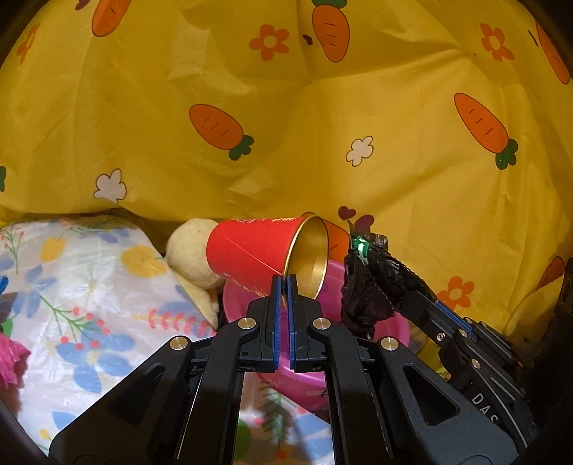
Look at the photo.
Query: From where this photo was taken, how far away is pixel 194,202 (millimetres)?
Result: It's 469 mm away.
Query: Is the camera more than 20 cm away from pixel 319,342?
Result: no
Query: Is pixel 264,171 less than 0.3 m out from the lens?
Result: no
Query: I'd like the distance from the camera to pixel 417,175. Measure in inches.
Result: 13.8 in or so.
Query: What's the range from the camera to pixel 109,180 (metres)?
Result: The depth is 0.259 m.
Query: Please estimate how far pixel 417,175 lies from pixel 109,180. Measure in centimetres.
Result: Estimated: 53.9 cm.
